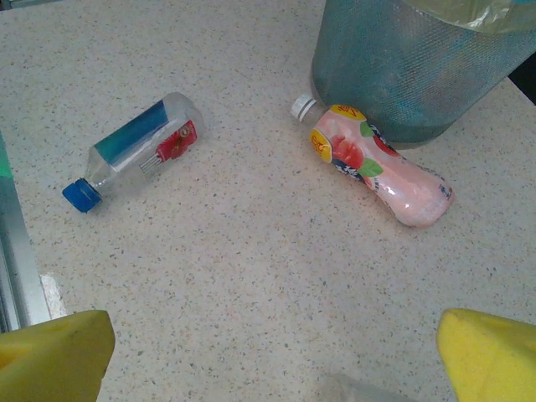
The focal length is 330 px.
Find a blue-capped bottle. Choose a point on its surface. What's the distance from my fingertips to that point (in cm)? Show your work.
Where the fingertips would meet: pixel (274, 326), depth ≈ 9.3 cm
Blue-capped bottle: pixel (138, 146), depth ≈ 33.2 cm
Forward = object depth − fingertip depth = 33.2 − 9.3 = 23.9 cm
Right of the fingertips ≈ -13.4 cm
Down from the fingertips ≈ -9.3 cm
Total distance = √(forward² + right² + down²) = √(23.9² + (-13.4)² + (-9.3)²) = 28.9 cm
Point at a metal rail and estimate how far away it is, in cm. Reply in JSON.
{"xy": [17, 260], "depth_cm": 32.2}
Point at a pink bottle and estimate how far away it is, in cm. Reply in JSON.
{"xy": [377, 163], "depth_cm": 35.4}
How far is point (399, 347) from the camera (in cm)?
33.1
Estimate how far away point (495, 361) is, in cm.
7.1
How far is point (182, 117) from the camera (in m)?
0.35
